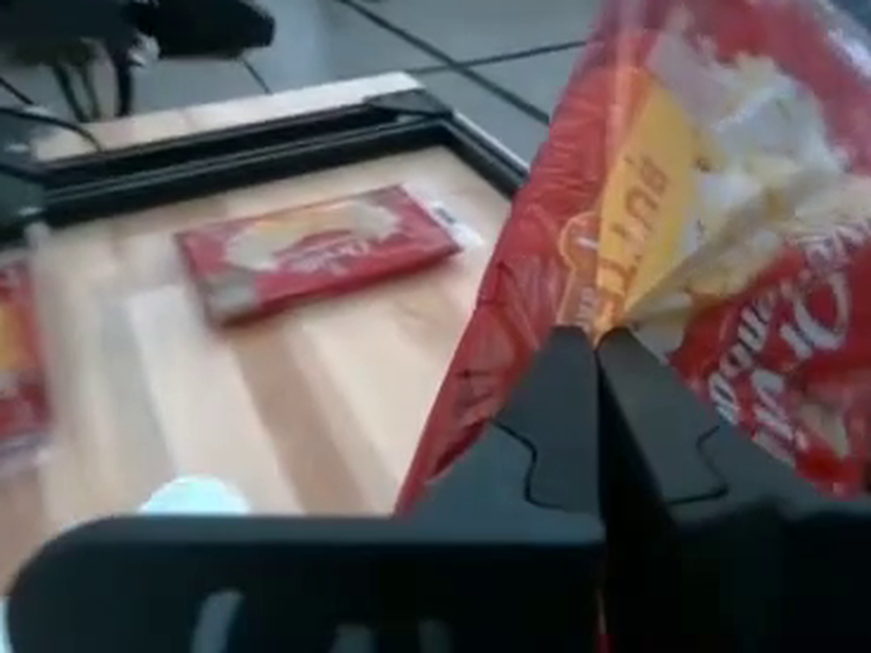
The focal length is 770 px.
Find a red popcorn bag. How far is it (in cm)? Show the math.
Pixel: (294, 254)
Endpoints: (193, 279), (456, 221)
Size in pixels = √((456 - 193)² + (279 - 221)²) = 269 px
Physical size ≈ 18.0 cm
Distance from the camera = focal length × physical size / size in pixels = 770 × 18.0 / 269 = 51.5 cm
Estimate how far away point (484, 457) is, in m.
0.068
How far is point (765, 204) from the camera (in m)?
0.124
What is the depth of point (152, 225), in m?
0.527
